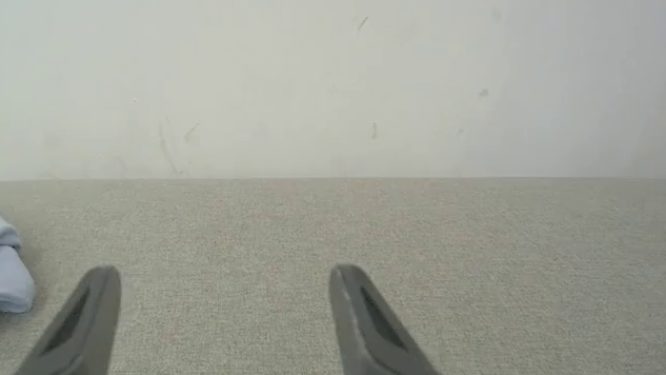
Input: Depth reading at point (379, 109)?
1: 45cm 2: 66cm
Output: 2
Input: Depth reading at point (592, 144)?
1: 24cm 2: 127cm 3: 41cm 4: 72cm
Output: 4
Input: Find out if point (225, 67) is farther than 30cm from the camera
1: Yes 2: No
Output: 1
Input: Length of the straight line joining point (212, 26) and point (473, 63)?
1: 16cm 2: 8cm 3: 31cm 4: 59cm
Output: 3
